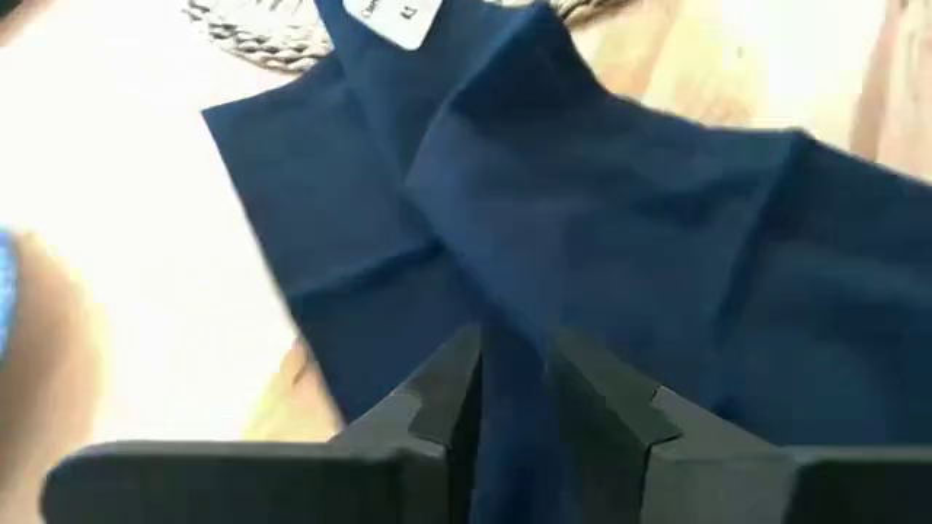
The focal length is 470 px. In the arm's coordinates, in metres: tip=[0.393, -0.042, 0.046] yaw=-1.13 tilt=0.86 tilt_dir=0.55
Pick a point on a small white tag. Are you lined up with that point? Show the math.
Small white tag: pixel (405, 26)
Going straight down, the gripper lands at: (519, 395)
Error right in the image ≈ -0.045 m
Error up in the image ≈ 0.174 m
Image right, in the arm's axes = (cos(yaw), sin(yaw)) = (cos(-1.13), sin(-1.13)) = (0.427, -0.904)
Image up, in the arm's axes = (-sin(yaw), cos(yaw)) = (0.904, 0.427)
Move = error right * image right + error up * image up = -0.045 * (0.427, -0.904) + 0.174 * (0.904, 0.427) = (0.138, 0.115) m
New position = tip + move = (0.393, -0.042) + (0.138, 0.115) = (0.531, 0.073) m
Distance to move = sqrt(0.138^2 + 0.115^2) = 0.180 m
Lined up (within 0.02 m)? 0.180 >= 0.02, so no
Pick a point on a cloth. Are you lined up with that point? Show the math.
Cloth: pixel (471, 191)
Going straight down, the gripper lands at: (519, 395)
Error right in the image ≈ -0.014 m
Error up in the image ≈ 0.073 m
Image right, in the arm's axes = (cos(yaw), sin(yaw)) = (cos(-1.13), sin(-1.13)) = (0.427, -0.904)
Image up, in the arm's axes = (-sin(yaw), cos(yaw)) = (0.904, 0.427)
Move = error right * image right + error up * image up = -0.014 * (0.427, -0.904) + 0.073 * (0.904, 0.427) = (0.060, 0.044) m
New position = tip + move = (0.393, -0.042) + (0.060, 0.044) = (0.453, 0.002) m
Distance to move = sqrt(0.060^2 + 0.044^2) = 0.074 m
Lined up (within 0.02 m)? 0.074 >= 0.02, so no
